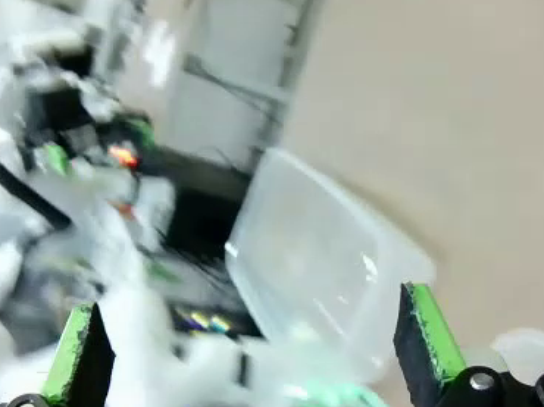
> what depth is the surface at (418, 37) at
~70.8cm
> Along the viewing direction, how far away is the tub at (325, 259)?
~78.4cm
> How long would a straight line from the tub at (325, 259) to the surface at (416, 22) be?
~37.0cm
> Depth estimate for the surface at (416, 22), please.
~71.6cm
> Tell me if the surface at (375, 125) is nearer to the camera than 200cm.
yes
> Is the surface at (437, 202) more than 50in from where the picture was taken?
no
